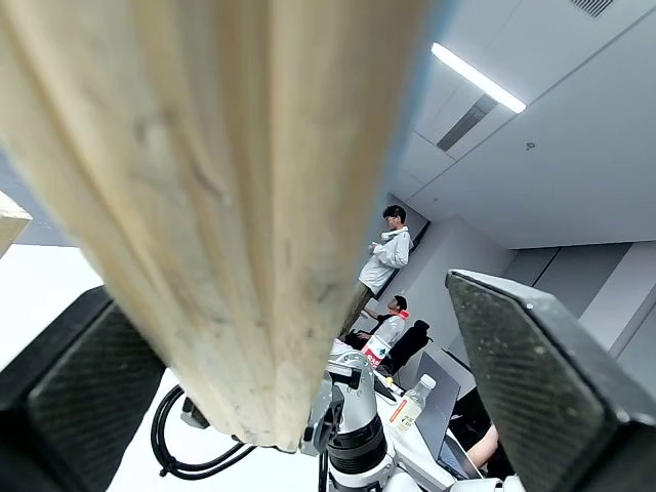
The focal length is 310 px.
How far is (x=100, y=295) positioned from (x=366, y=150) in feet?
0.195

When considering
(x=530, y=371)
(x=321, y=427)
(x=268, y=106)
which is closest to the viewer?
(x=268, y=106)

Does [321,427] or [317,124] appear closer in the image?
[317,124]

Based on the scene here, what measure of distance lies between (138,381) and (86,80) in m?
0.059

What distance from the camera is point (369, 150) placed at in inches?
1.83

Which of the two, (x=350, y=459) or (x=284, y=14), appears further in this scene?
(x=350, y=459)

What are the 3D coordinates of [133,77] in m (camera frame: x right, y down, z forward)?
(-0.024, -0.023, 0.039)

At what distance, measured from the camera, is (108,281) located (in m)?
0.060

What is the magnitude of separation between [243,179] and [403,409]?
38.95 inches

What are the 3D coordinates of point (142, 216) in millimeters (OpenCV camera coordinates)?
(-28, -7, 47)

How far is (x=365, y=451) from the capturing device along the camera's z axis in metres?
0.317

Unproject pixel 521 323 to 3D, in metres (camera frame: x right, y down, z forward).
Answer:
(0.038, 0.012, 0.062)

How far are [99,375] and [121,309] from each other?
1.3 centimetres

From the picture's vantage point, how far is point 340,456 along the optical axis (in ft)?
1.036

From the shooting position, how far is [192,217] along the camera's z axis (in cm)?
4.7

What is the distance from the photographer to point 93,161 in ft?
0.140

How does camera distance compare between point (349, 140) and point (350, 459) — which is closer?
point (349, 140)

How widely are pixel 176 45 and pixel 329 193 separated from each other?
0.026 meters

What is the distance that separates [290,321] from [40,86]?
5.3 centimetres

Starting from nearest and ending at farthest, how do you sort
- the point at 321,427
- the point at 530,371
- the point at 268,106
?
1. the point at 268,106
2. the point at 530,371
3. the point at 321,427

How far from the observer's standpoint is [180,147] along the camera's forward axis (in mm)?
40

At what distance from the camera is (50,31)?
38 mm

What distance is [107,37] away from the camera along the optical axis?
0.038 meters
